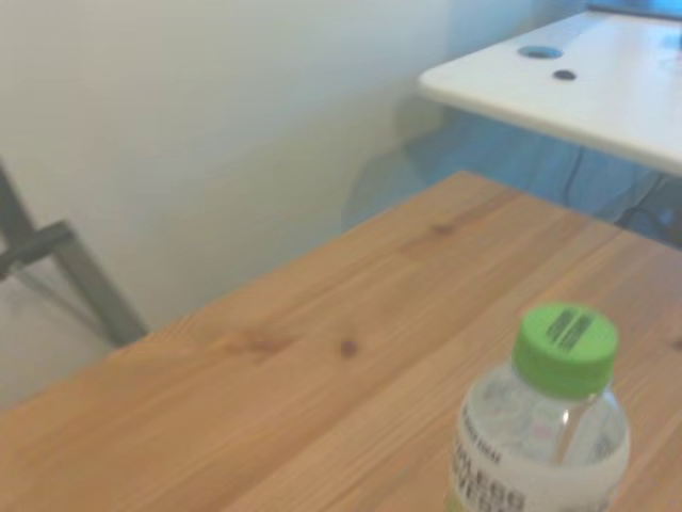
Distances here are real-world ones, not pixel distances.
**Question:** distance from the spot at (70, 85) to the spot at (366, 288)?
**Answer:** As the crow flies, the spot at (70, 85) to the spot at (366, 288) is 35.0 centimetres.

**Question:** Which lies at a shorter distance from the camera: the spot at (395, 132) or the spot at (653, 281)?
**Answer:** Of the two, the spot at (395, 132) and the spot at (653, 281), the one nearest the camera is the spot at (653, 281).

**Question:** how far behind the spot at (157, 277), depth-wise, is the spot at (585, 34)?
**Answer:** The depth of the spot at (585, 34) exceeds that of the spot at (157, 277) by 22.1 centimetres.

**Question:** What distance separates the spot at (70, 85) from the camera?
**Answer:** The spot at (70, 85) is at a depth of 63.1 centimetres.

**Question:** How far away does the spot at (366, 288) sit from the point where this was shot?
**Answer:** From the lens, the spot at (366, 288) is about 53.4 centimetres away.

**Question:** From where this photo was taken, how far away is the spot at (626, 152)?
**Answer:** In this image, the depth of the spot at (626, 152) is roughly 72.1 centimetres.

